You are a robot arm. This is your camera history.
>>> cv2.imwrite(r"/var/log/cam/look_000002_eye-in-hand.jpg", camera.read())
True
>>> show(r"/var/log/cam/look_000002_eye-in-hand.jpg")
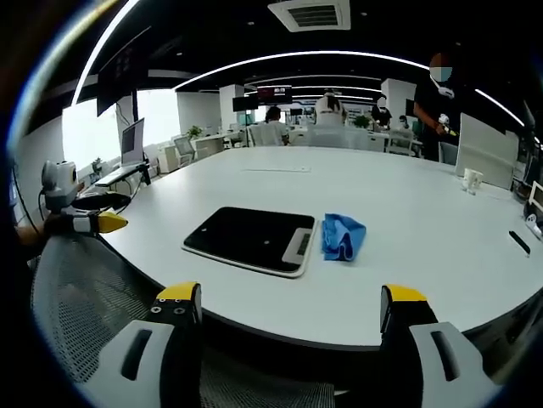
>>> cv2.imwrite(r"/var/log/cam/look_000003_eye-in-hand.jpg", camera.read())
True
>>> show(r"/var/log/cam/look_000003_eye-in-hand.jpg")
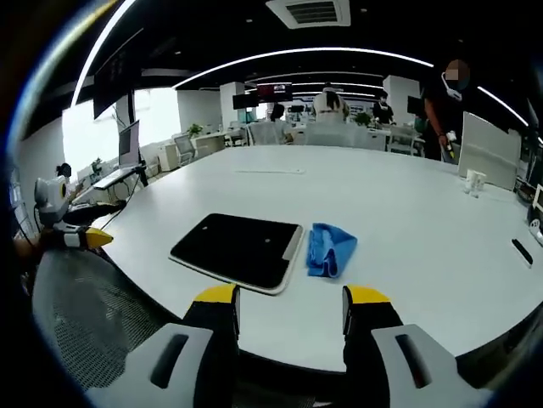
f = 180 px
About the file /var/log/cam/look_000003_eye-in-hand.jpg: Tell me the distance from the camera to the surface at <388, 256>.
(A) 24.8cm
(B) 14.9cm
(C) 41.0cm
(A) 24.8cm
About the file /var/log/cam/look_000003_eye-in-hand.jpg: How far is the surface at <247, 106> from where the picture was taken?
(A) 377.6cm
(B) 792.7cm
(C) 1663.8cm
(A) 377.6cm
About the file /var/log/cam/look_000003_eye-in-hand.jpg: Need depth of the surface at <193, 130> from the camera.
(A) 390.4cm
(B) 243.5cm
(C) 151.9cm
(A) 390.4cm
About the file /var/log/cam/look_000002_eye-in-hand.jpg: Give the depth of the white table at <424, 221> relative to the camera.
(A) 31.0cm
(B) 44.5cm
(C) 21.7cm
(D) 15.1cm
(A) 31.0cm
